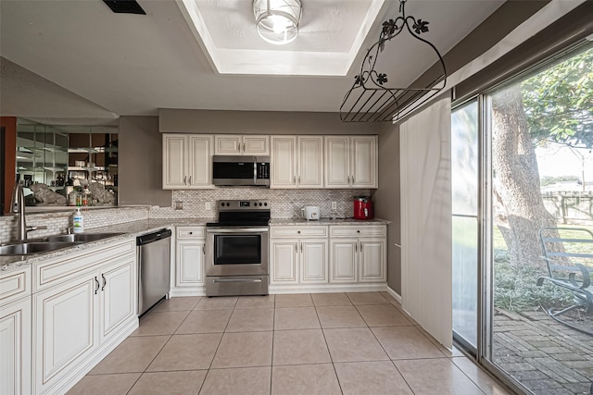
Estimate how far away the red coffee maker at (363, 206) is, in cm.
376.0
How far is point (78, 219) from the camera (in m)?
2.350
